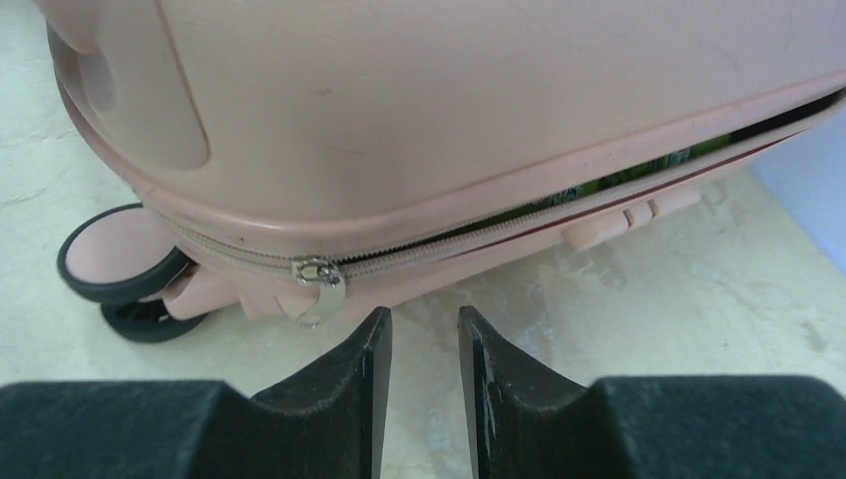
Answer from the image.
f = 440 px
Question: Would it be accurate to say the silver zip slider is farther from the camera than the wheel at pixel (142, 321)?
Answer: No

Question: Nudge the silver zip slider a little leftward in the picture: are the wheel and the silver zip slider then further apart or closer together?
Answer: Closer together

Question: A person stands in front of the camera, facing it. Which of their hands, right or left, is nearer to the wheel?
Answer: Right

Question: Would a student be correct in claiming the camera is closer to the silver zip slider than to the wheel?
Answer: Yes

